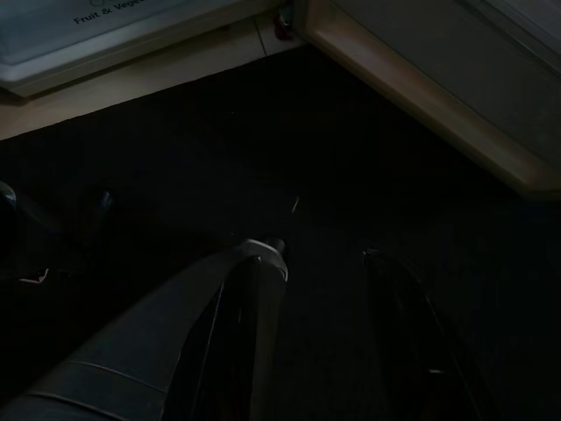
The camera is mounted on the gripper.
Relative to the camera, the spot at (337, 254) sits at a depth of 58.6 centimetres.
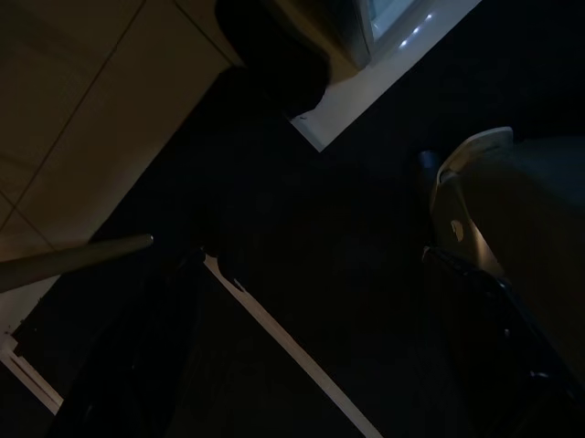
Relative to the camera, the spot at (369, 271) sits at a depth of 59.4 centimetres.
